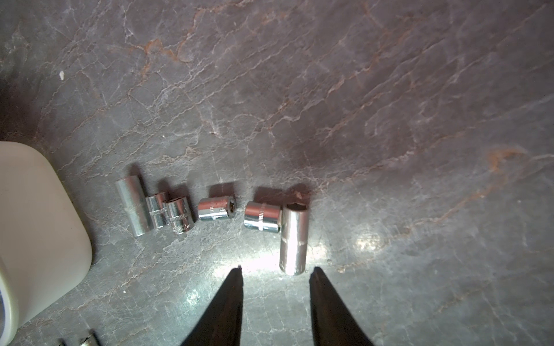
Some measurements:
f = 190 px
### How far forward is the chrome cylindrical socket at <295, 212>, measured from the fingertips along where the gripper points? I need it in cm.
approx. 4.7 cm

### Follow the gripper's pointing line: does it get within 3 cm of the chrome cylindrical socket at <295, 212>? Reply YES or NO.
YES

